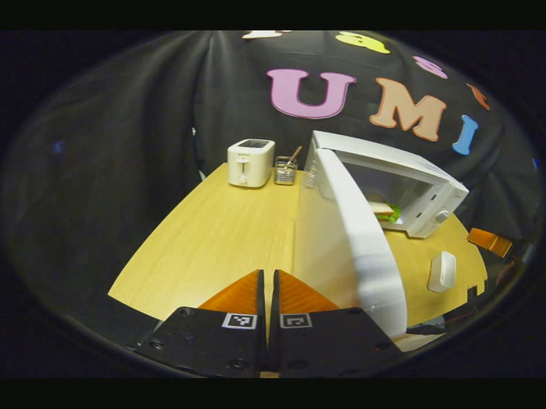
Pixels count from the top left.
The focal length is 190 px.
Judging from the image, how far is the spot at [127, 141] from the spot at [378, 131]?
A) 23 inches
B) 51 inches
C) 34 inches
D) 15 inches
C
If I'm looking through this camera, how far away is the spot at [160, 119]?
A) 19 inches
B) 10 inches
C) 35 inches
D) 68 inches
A
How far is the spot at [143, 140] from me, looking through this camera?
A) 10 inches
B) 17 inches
B
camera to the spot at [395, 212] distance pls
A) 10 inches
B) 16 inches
B
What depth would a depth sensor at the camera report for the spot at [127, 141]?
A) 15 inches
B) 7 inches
A
